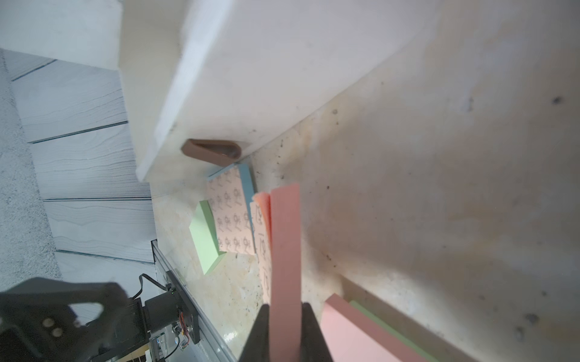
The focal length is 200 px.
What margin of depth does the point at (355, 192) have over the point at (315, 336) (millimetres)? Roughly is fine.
41 millimeters

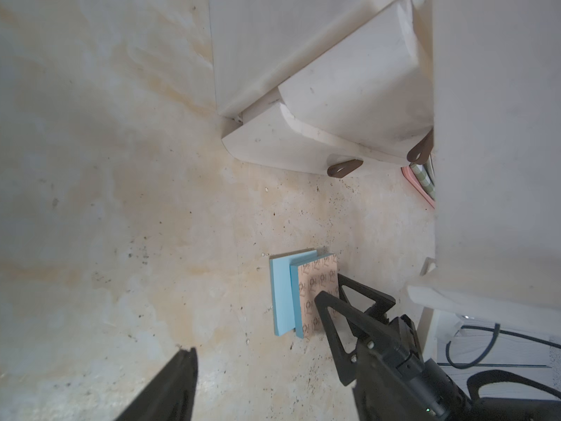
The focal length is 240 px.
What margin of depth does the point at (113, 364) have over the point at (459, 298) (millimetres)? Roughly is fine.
35 millimeters

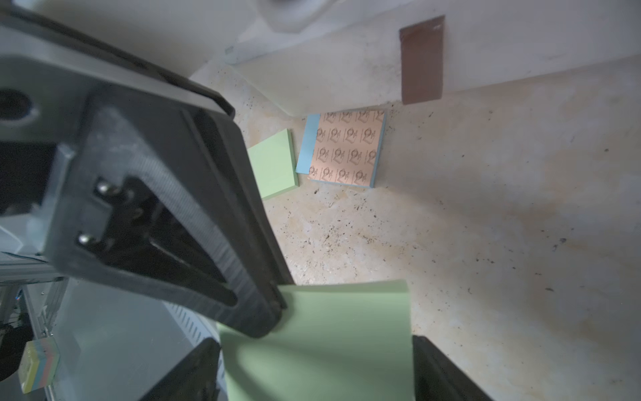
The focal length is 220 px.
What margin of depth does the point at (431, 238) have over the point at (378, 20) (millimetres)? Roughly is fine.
96 millimeters

